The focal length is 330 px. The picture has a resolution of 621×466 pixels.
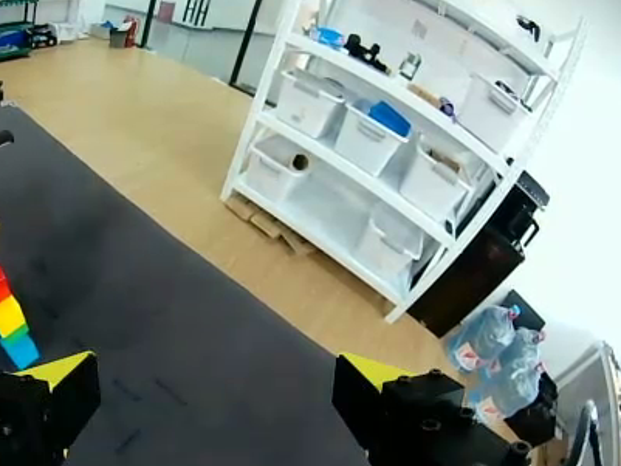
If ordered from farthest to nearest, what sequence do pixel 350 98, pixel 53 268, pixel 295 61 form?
pixel 295 61 > pixel 350 98 > pixel 53 268

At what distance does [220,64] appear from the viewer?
10.549ft

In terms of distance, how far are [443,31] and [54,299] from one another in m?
1.838

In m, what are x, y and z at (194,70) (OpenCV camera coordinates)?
(-1.225, -1.888, 3.252)

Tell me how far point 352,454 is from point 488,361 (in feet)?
5.170

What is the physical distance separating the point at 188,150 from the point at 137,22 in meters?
2.708

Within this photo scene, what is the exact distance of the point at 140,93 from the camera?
2343mm

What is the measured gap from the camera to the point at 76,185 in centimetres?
43.4

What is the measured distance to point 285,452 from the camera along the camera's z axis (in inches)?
12.05

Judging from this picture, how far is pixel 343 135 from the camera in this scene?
54.08 inches

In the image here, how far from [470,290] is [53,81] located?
3.456 metres

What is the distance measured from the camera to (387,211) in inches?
65.42

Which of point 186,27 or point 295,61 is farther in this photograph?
point 186,27

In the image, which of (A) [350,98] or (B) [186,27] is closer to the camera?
(A) [350,98]

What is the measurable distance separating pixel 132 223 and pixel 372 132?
109.0cm

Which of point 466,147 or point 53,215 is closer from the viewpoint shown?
point 53,215

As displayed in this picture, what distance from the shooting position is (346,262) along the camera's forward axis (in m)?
1.620

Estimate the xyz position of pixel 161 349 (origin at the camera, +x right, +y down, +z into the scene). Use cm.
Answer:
(-16.3, 13.3, 32.6)

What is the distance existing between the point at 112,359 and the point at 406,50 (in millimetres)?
1778

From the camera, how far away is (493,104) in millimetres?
1042

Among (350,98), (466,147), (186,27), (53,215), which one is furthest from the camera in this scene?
(186,27)

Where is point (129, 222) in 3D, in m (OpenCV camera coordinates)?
(-0.267, -0.018, 0.435)

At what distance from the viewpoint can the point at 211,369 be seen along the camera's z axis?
0.340 metres
